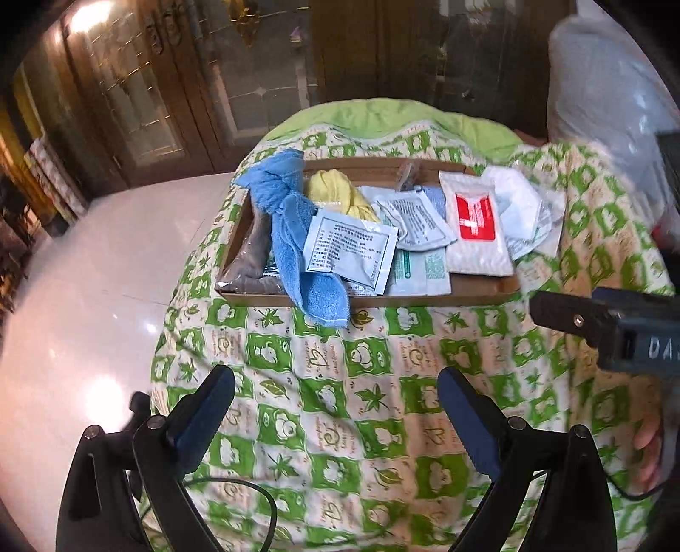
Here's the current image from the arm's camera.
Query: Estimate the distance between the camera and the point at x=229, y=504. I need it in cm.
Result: 16.4 centimeters
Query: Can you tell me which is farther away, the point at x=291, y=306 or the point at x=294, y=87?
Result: The point at x=294, y=87
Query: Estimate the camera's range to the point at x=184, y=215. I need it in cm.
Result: 109.7 centimeters
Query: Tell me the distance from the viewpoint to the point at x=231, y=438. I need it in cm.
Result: 19.2 centimeters
